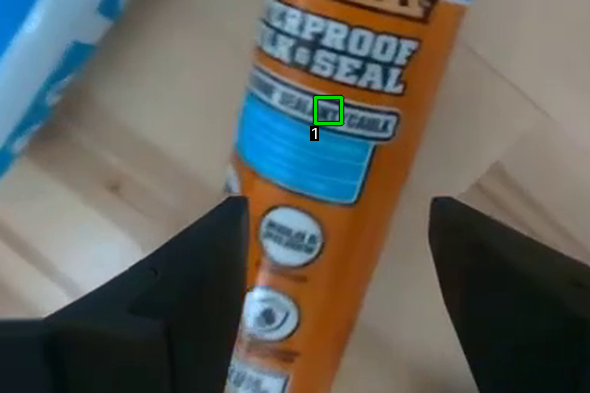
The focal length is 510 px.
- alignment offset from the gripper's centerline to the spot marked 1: left 2 millimetres / up 19 millimetres
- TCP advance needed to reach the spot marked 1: 13 millimetres
